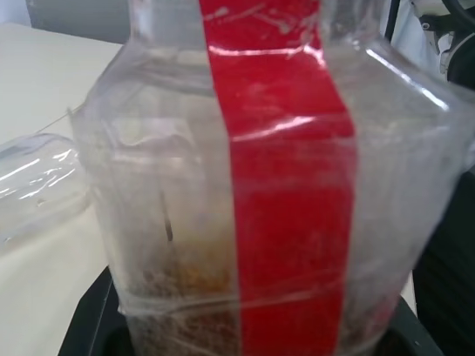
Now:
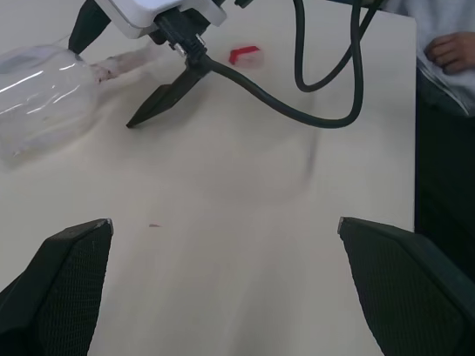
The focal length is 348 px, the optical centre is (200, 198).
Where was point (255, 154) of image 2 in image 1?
hidden
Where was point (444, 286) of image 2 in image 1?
on the gripper
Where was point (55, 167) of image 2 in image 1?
[47, 253]
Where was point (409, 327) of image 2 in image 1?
on the gripper
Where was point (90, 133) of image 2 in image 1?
[84, 215]
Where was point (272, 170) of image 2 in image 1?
hidden
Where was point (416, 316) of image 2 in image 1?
on the gripper
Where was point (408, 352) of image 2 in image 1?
on the gripper
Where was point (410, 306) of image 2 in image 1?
on the gripper
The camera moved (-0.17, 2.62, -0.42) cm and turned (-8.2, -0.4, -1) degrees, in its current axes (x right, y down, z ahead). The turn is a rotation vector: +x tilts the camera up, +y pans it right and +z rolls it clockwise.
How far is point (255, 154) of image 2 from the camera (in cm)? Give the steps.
Match in image 1: hidden, so can't triangulate
Estimated depth ~ 28.8 cm
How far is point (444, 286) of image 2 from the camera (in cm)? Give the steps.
Match in image 1: it moves with the camera, so can't triangulate
Estimated depth ~ 6.2 cm
